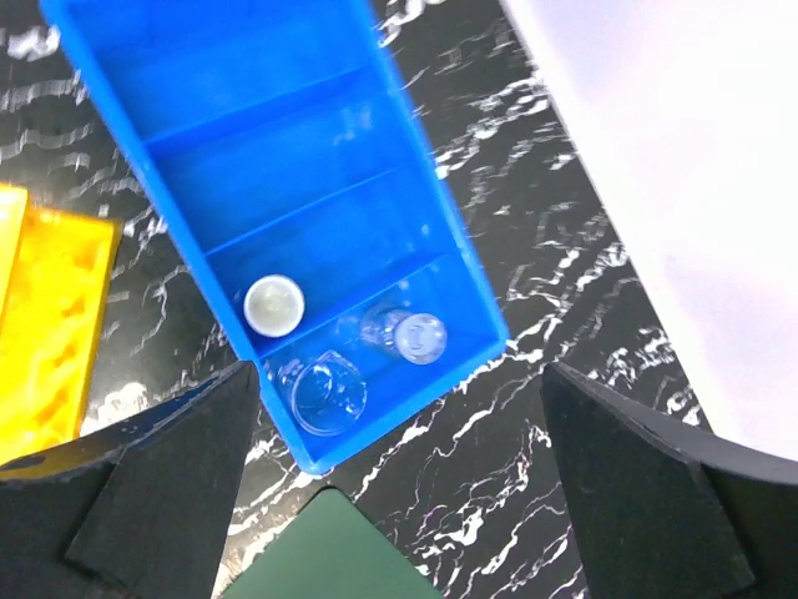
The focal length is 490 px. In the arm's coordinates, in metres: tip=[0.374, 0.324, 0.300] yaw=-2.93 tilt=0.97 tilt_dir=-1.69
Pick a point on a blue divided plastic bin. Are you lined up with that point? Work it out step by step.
Blue divided plastic bin: pixel (264, 127)
Going straight down, the gripper lands at: (264, 338)
Offset right in the picture ≈ 0.004 m
Offset up in the picture ≈ 0.174 m
Picture right, in the arm's axes = (cos(yaw), sin(yaw)) = (cos(-2.93), sin(-2.93)) = (-0.978, -0.210)
Picture up, in the arm's axes = (-sin(yaw), cos(yaw)) = (0.210, -0.978)
Move = offset right · picture right + offset up · picture up = 0.004 · (-0.978, -0.210) + 0.174 · (0.210, -0.978) = (0.033, -0.171) m
Target = tip + move = (0.374, 0.324) + (0.033, -0.171) = (0.407, 0.153) m
Distance to move = √(0.033² + (-0.171)²) = 0.174 m
Lined up (within 0.02 m)? 0.174 ≥ 0.02, so no
